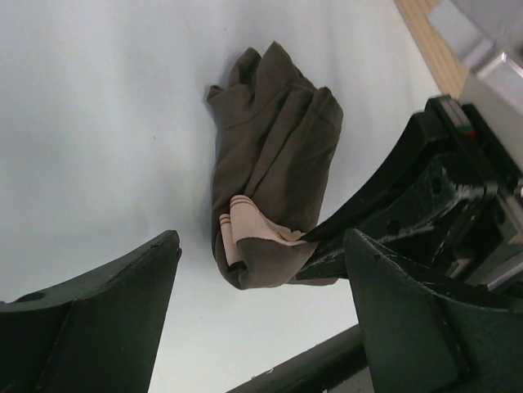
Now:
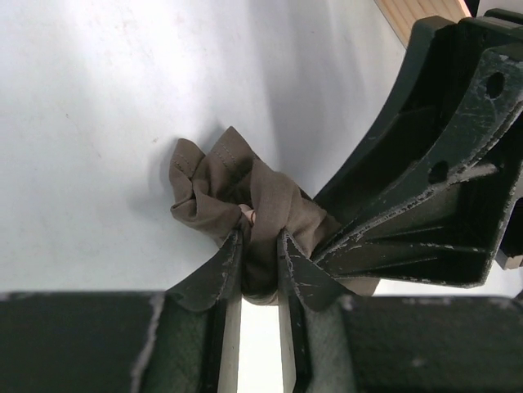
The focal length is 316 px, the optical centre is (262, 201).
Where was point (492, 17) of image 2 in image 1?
moved
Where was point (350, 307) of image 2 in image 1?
on the gripper
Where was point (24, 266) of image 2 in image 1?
[140, 96]
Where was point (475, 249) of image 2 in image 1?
moved
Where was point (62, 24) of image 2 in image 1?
out of view
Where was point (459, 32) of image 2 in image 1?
moved
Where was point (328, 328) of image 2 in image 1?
on the gripper
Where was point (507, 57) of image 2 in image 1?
moved
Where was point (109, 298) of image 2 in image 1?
on the gripper
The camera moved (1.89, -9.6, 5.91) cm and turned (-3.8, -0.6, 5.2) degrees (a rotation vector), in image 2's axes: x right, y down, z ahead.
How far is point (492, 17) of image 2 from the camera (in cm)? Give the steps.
Match in image 1: it moved, so can't triangulate
Estimated depth ≈ 12.3 cm
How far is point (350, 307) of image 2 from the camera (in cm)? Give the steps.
Match in image 1: it moves with the camera, so can't triangulate
Estimated depth ≈ 3.6 cm
